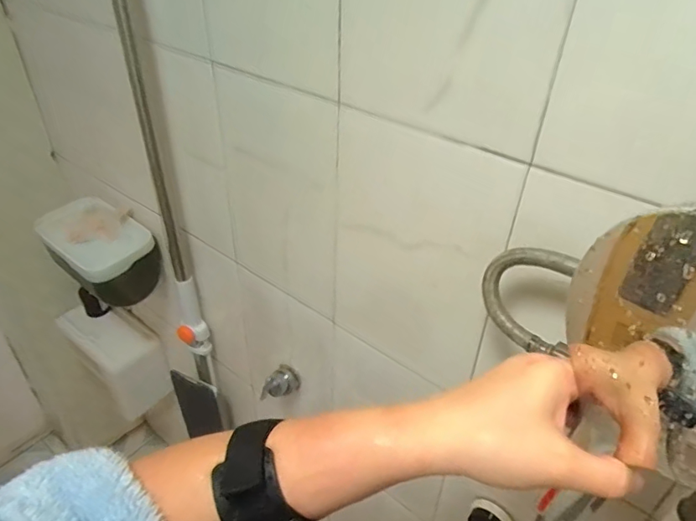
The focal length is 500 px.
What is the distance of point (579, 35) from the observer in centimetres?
34.1

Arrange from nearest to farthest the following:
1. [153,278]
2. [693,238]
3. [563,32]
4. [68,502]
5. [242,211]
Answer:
[68,502] < [693,238] < [563,32] < [242,211] < [153,278]

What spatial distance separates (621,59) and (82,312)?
1.230 meters

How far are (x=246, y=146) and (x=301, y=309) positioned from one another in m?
0.243

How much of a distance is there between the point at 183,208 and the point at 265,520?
617 mm

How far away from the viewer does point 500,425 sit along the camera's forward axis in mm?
255

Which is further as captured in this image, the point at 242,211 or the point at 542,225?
the point at 242,211

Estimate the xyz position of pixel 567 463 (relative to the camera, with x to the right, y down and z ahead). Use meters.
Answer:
(0.106, 0.099, 0.243)

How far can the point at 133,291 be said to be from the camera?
35.22 inches

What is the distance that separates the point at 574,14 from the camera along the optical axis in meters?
0.336

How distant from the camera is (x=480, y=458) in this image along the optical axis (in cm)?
25.2

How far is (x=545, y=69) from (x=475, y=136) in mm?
77

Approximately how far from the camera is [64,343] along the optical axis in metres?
1.299

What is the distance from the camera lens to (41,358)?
1.341m

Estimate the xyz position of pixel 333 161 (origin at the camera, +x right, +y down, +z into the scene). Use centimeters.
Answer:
(-1.6, -10.8, 54.6)

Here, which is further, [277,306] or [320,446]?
[277,306]

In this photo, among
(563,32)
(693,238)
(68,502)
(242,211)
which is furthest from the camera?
(242,211)

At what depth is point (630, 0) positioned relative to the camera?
0.315 m

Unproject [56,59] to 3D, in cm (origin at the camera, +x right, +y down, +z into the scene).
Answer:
(-55.9, -38.5, 95.9)

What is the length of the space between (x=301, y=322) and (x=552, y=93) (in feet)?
1.616

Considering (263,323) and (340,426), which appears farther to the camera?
(263,323)

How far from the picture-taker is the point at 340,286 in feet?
2.071

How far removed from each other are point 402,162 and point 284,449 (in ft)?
1.037
